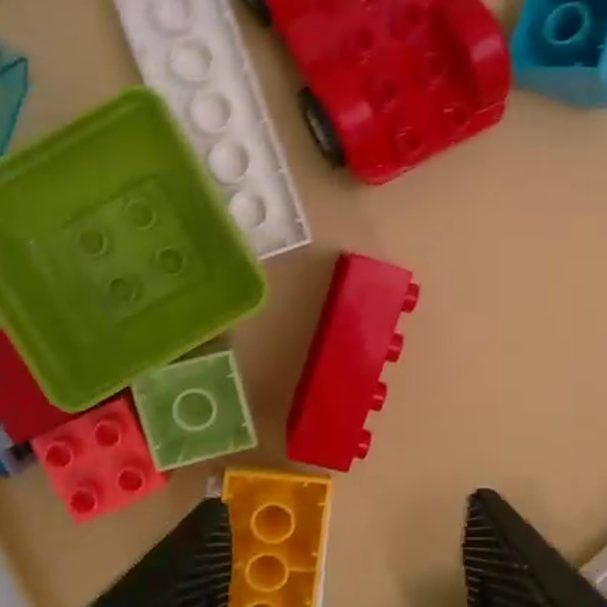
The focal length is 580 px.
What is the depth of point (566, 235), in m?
0.209
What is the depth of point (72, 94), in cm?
18.7
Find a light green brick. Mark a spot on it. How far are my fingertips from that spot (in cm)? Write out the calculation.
Where the fingertips would meet: at (350, 525), depth: about 9.5 cm
Light green brick: at (191, 402), depth: about 18.5 cm
Ahead = object depth - fingertip depth = 18.5 - 9.5 = 9.0 cm
Right of the fingertips: about -5.0 cm
Down from the fingertips: about -0.7 cm
Total distance = sqrt(ahead^2 + right^2 + down^2) = sqrt(9.0^2 + (-5.0)^2 + (-0.7)^2) = 10.3 cm
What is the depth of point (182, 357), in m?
0.189
